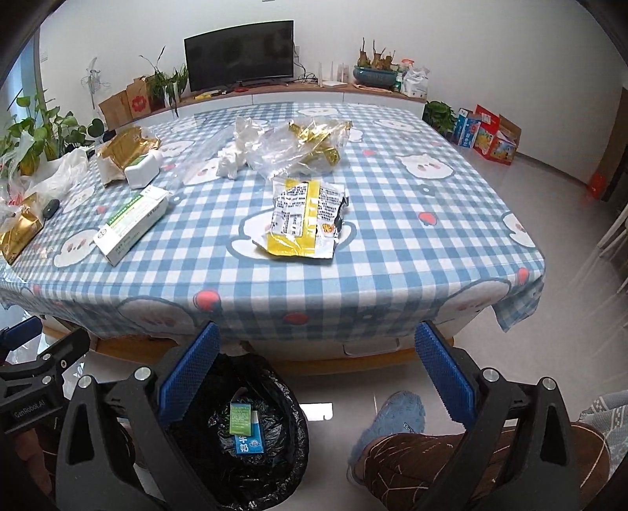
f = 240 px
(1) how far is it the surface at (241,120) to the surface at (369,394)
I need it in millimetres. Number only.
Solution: 635
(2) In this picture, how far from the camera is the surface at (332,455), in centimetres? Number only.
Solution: 43.2
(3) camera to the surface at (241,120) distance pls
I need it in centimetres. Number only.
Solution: 28.2
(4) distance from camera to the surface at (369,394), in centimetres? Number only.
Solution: 53.4
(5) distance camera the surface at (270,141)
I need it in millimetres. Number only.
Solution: 274
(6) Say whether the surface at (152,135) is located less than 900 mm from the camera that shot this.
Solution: yes
